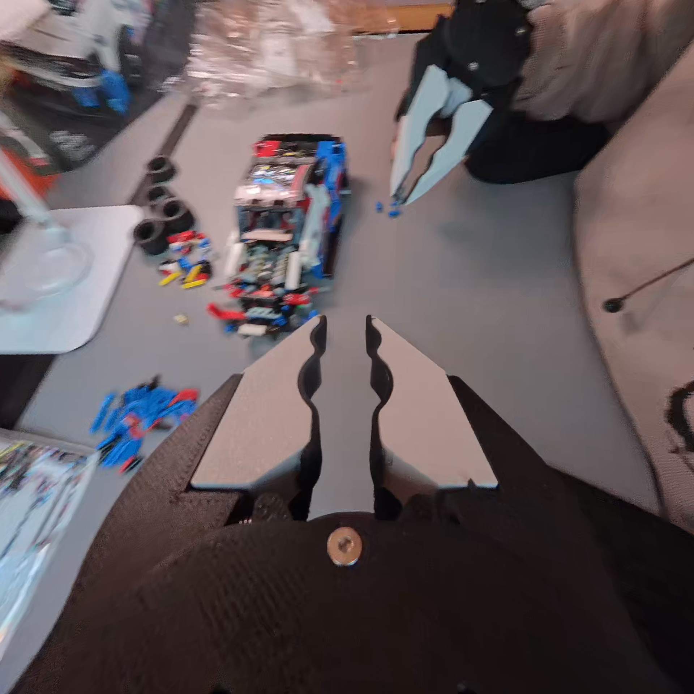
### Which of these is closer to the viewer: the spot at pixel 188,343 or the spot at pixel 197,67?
the spot at pixel 188,343

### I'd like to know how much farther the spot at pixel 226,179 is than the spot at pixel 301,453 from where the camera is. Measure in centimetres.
34.9 centimeters

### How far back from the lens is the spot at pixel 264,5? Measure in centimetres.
46.1 centimeters

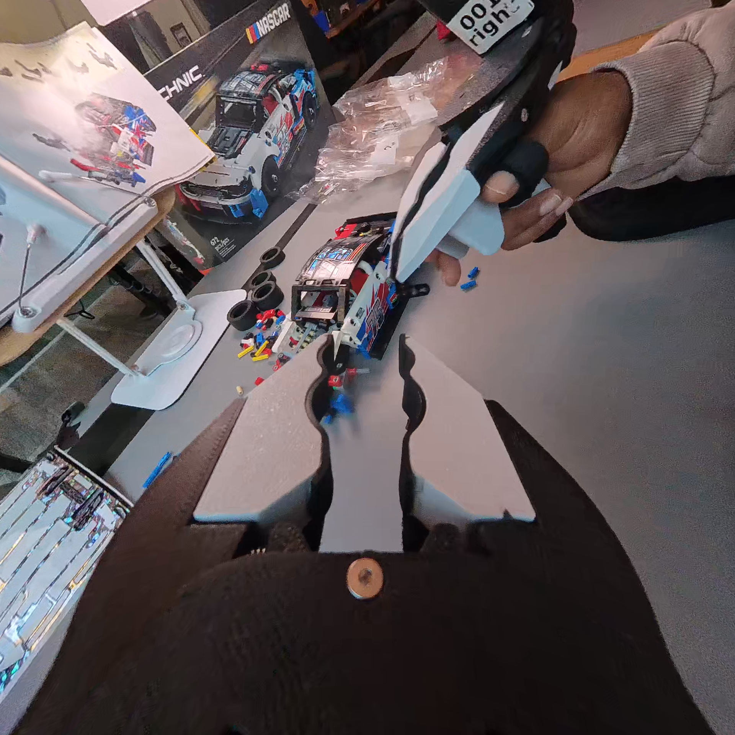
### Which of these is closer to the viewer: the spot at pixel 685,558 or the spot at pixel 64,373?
the spot at pixel 685,558

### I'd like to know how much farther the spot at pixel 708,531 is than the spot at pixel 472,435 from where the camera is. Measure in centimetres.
7.9 centimeters

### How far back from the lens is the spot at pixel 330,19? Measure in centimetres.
240.6 centimeters

